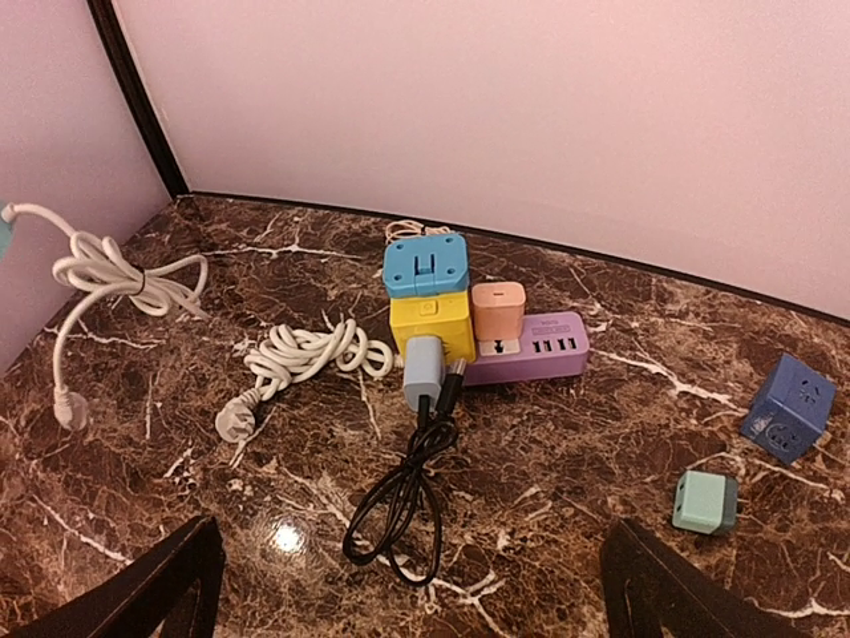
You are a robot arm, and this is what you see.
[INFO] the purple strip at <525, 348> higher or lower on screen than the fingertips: Higher.
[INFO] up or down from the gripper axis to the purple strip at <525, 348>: Down.
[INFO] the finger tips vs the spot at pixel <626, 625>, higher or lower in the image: Higher.
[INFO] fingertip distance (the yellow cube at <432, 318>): 9.6in.
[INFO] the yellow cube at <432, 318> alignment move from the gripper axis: Right: 0.5in, down: 2.1in.
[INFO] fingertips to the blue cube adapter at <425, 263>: 10.6in.
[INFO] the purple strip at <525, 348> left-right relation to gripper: Right.
